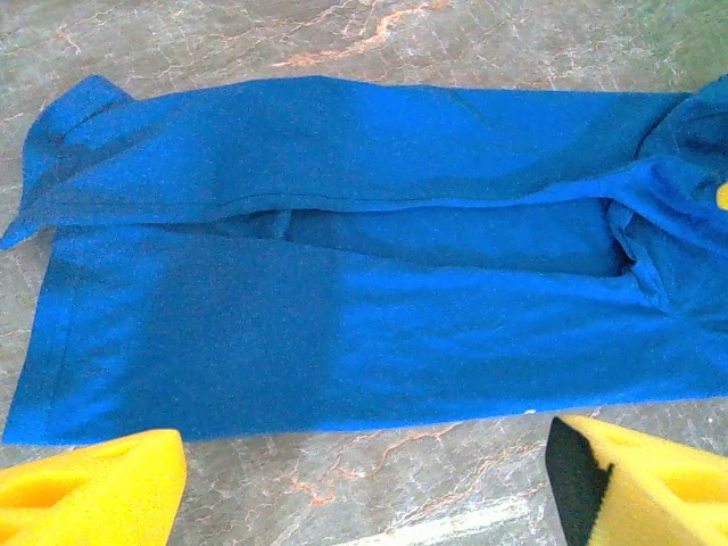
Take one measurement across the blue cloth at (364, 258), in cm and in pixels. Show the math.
True size ≈ 24.1 cm
Endpoints: (364, 83), (364, 428)
Apparent size = 428 - 83 = 345 px
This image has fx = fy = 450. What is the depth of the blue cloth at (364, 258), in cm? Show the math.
Distance = focal length * true size / apparent size = 450 * 24.1 / 345 = 31.4 cm
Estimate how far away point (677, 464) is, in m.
0.067
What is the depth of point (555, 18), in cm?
41.1
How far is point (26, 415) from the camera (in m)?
0.234
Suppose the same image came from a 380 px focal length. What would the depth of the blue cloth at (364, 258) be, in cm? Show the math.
Distance = focal length * true size / apparent size = 380 * 24.1 / 345 = 26.5 cm
